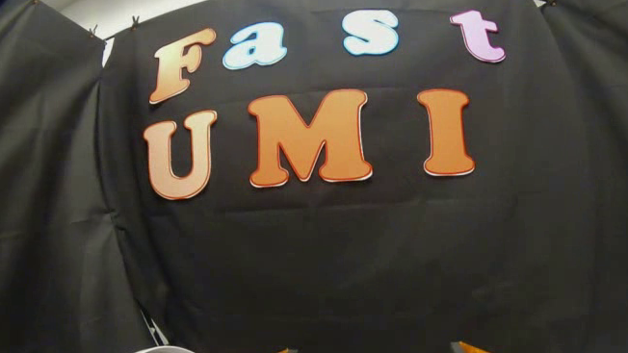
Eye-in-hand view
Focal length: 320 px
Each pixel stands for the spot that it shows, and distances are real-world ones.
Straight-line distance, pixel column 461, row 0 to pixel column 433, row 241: 118.1 cm.
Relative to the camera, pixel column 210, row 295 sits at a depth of 107.7 cm.
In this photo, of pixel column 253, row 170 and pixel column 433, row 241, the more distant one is pixel column 253, row 170.
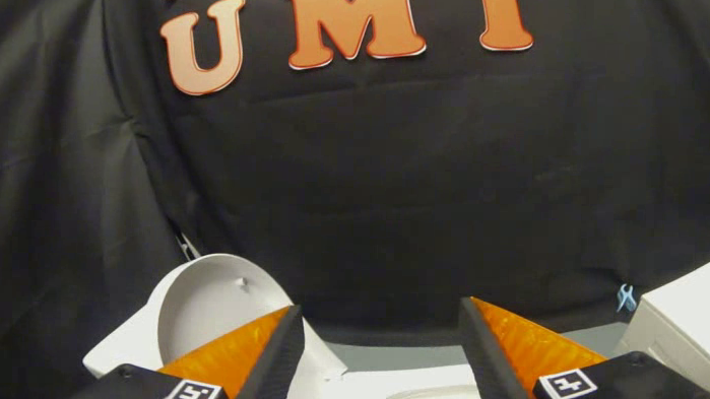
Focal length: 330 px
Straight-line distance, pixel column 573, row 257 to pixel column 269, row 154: 110.2 cm.
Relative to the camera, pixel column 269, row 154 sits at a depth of 102.2 cm.
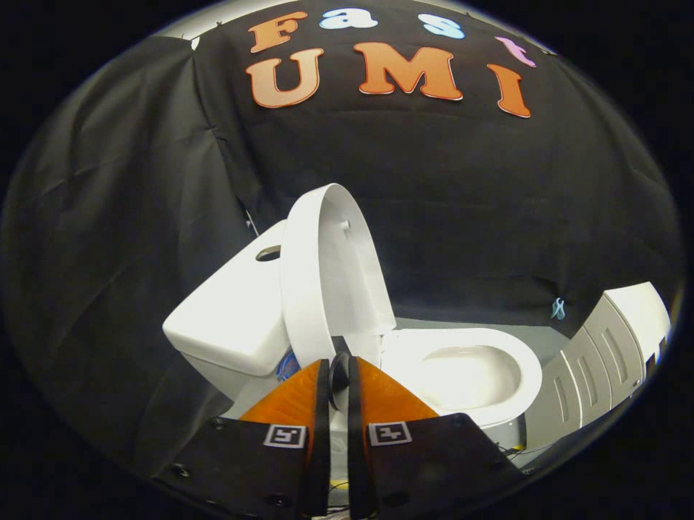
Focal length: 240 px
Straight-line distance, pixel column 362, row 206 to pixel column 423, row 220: 26.8 cm.
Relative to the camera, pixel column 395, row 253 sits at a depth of 107.7 cm.
